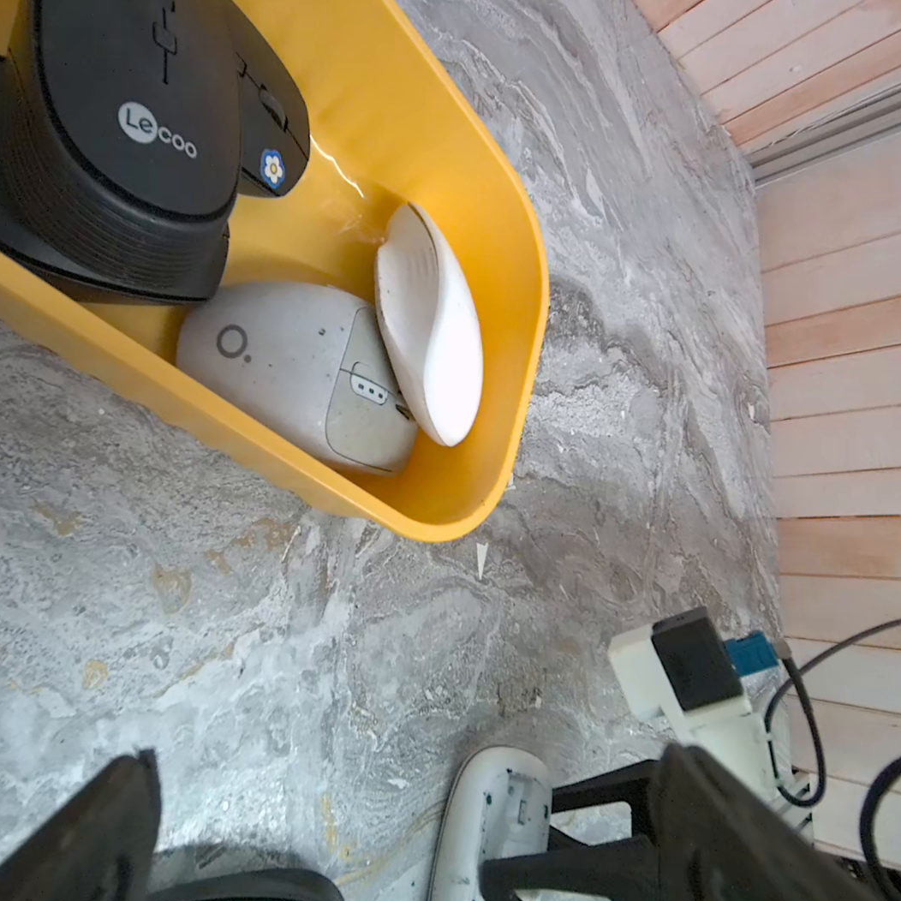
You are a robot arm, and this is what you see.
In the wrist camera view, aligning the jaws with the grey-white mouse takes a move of 4.4 cm to the left and 2.6 cm up.
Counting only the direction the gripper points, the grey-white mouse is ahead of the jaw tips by 13.2 cm.
